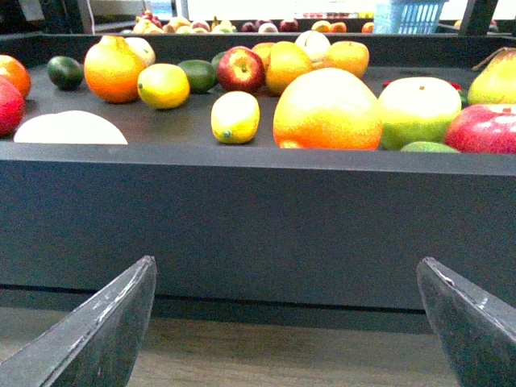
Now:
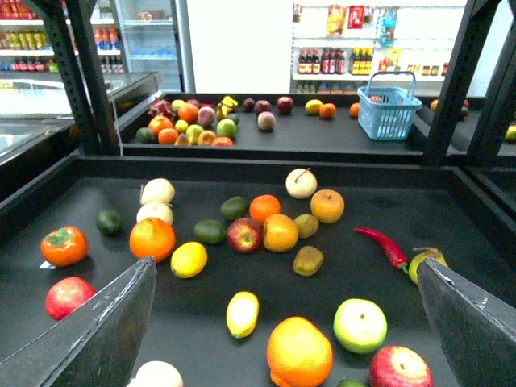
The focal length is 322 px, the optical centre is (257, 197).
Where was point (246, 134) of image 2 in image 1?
hidden
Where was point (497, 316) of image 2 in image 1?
on the gripper
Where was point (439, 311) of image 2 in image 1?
on the gripper
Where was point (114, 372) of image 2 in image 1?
on the gripper
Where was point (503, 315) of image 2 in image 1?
on the gripper
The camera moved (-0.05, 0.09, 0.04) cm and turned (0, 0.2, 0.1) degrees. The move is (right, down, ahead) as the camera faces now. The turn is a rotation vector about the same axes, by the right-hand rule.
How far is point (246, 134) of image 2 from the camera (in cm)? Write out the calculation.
Match in image 1: hidden, so can't triangulate
Depth ≈ 148.3 cm
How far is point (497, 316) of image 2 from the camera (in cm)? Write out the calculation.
Match in image 1: it moves with the camera, so can't triangulate
Depth ≈ 7.2 cm
